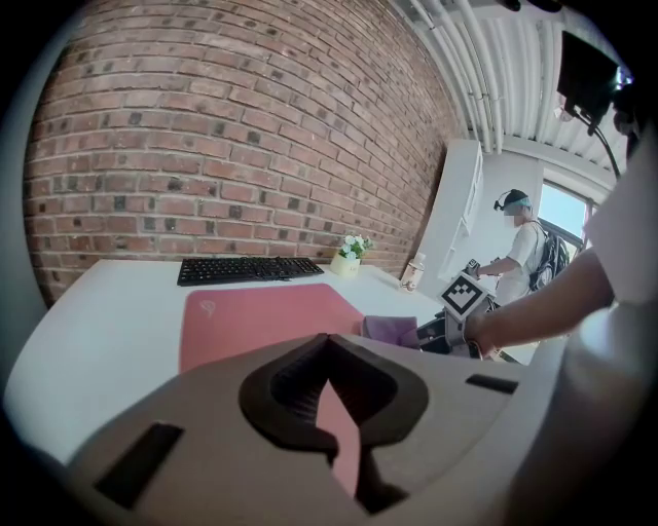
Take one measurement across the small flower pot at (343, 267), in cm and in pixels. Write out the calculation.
Actual size ≈ 11.7 cm
Opposite edges: (331, 262), (357, 270)
Size in the image = √((357 - 331)² + (270 - 262)²) = 27 px
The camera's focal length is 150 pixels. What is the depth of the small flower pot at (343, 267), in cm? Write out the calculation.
Distance = focal length · actual size / size in the image = 150 · 11.7 / 27 = 65.0 cm
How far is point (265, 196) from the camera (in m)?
0.47
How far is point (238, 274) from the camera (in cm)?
38.9
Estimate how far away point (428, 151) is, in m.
0.90
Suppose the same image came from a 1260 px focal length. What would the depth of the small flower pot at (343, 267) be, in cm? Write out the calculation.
Distance = focal length · actual size / size in the image = 1260 · 11.7 / 27 = 546.0 cm
